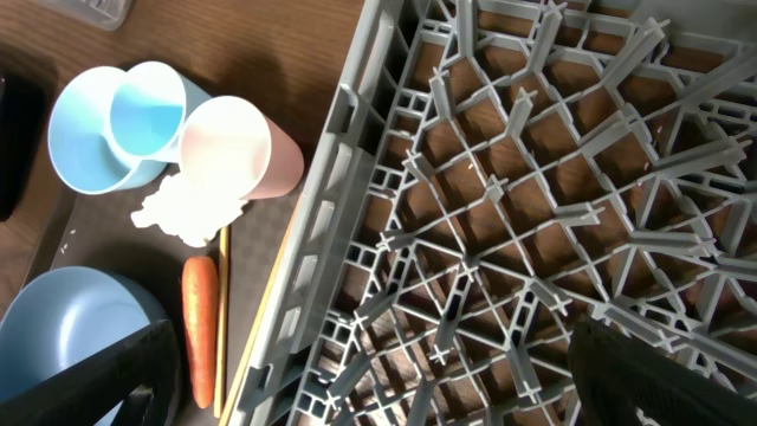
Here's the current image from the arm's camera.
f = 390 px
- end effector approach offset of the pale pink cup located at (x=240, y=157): 9.2 inches
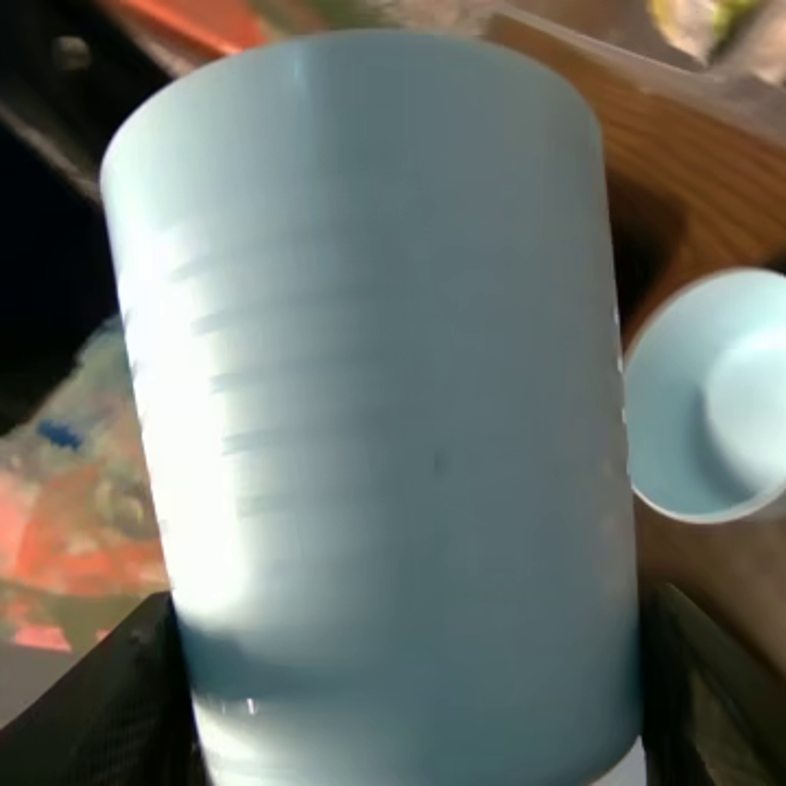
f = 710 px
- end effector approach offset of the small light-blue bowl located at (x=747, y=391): 10.0 inches
